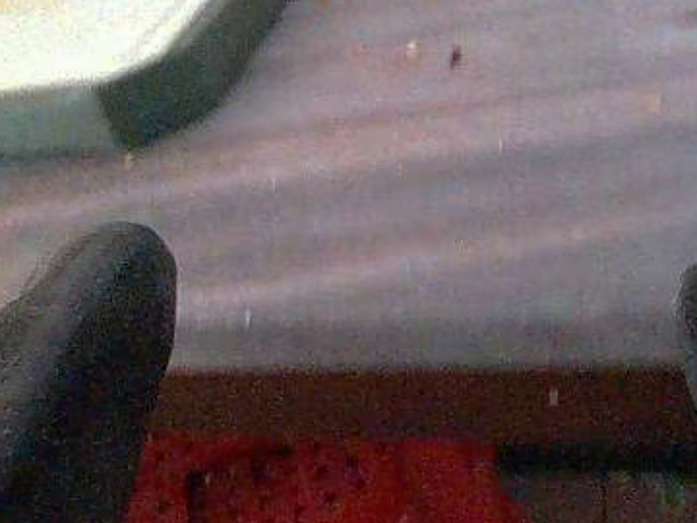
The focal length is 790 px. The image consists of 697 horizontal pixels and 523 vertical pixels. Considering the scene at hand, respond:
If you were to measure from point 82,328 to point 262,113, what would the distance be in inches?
6.59

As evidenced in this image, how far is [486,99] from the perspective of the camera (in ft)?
0.70

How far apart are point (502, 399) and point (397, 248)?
1.59 inches

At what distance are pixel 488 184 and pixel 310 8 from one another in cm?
15.2

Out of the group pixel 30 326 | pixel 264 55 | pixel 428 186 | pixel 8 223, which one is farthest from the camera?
pixel 264 55

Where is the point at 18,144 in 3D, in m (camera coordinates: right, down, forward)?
(-0.098, -0.035, 0.234)

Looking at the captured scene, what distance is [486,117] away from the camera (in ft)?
0.67

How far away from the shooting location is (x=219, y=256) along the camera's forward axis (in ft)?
0.60

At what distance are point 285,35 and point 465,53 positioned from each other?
0.246 feet

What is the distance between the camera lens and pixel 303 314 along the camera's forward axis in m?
0.16

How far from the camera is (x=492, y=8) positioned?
0.864 ft

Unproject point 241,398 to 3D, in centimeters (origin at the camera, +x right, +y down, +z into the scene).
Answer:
(-2.2, 2.8, 16.6)

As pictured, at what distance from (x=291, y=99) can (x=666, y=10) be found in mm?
118

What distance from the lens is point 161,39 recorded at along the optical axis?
242 millimetres

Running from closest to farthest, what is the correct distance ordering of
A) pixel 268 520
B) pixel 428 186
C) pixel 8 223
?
pixel 428 186, pixel 8 223, pixel 268 520

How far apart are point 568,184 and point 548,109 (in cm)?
3.5

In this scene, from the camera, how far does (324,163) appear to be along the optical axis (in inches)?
8.08

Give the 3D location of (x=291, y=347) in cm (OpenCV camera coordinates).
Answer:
(-1.1, 1.7, 16.0)

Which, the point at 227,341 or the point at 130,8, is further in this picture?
the point at 130,8

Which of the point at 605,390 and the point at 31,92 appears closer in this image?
the point at 605,390

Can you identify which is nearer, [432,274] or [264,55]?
[432,274]

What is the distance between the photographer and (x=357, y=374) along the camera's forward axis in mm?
156

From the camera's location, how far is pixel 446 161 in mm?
193
